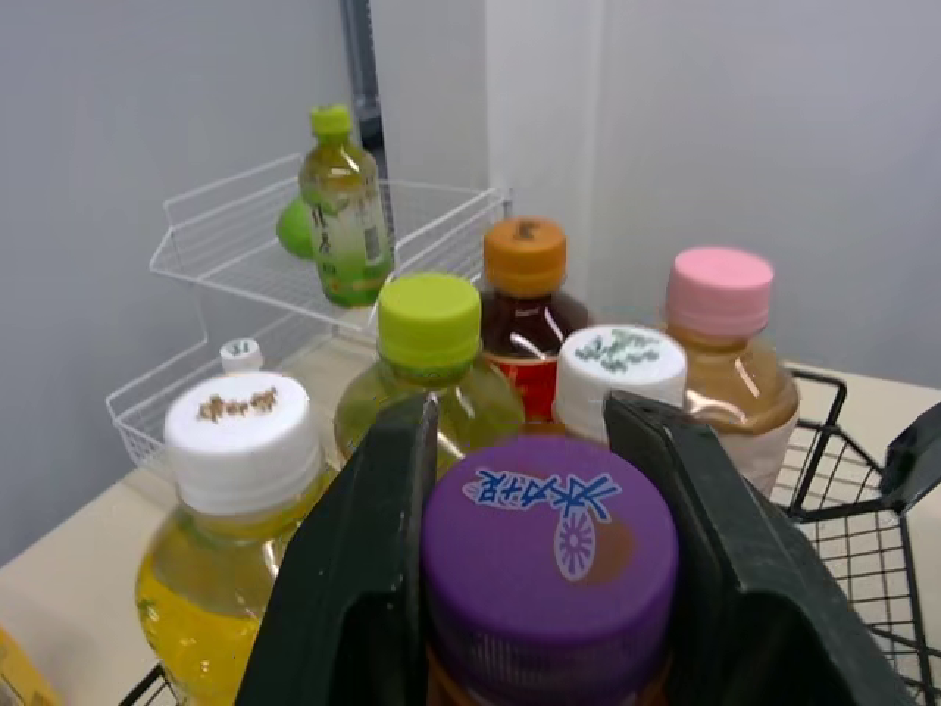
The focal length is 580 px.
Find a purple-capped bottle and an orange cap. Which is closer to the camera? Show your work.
Purple-capped bottle: at (550, 550), depth ≈ 6.4 cm
Orange cap: at (524, 249), depth ≈ 20.2 cm
Depths: 6.4 < 20.2
Answer: purple-capped bottle
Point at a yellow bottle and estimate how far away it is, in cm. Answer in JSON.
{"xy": [240, 434], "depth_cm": 11.3}
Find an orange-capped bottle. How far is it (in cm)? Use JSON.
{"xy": [531, 316], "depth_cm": 21.4}
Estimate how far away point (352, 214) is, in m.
0.432
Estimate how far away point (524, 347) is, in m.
0.212
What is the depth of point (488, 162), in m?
0.896
